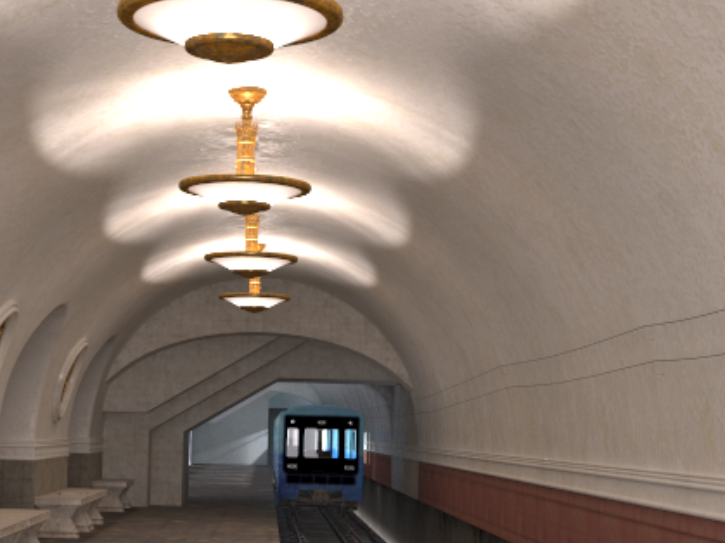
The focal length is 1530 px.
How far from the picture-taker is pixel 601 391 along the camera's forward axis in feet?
39.6

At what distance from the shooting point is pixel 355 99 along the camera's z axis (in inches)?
455

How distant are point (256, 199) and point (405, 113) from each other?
1.27m

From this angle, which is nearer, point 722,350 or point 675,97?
point 675,97

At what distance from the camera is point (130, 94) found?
1120 centimetres

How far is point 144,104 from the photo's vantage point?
11.6 meters

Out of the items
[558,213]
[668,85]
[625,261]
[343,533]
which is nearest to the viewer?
[668,85]

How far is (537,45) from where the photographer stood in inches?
334

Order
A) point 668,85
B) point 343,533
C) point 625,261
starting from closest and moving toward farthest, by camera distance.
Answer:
point 668,85 → point 625,261 → point 343,533

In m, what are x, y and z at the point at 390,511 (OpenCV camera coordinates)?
(0.60, 5.26, 33.65)

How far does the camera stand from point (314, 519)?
44.8 metres

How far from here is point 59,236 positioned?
14.7 meters

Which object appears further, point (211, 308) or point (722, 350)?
point (211, 308)

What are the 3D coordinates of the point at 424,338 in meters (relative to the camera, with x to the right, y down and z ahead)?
(0.86, 0.93, 21.52)

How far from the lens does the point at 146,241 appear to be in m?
18.3

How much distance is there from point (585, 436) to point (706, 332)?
3.93 metres

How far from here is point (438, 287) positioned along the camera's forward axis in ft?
57.8

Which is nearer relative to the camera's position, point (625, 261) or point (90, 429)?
point (625, 261)

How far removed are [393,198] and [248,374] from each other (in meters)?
13.3

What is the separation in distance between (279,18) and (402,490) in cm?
2374

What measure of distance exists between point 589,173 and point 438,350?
11290mm

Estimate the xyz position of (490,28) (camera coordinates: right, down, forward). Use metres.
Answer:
(0.70, -1.34, 8.64)

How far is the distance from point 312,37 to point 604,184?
304 cm
